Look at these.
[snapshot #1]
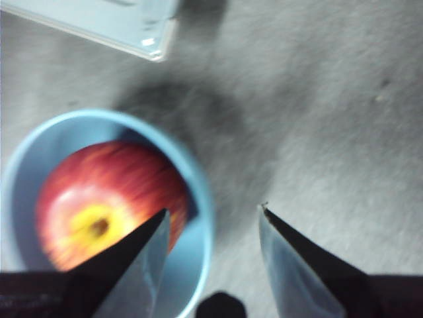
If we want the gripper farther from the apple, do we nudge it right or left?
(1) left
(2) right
(2)
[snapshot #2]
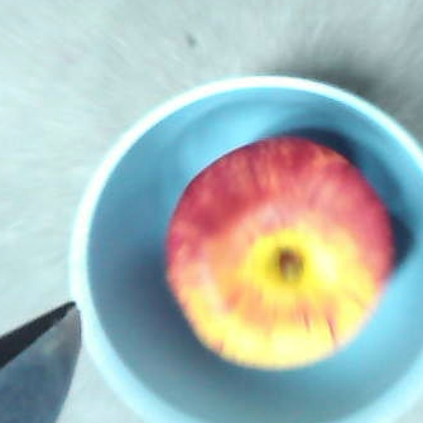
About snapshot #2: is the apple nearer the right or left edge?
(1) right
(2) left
(1)
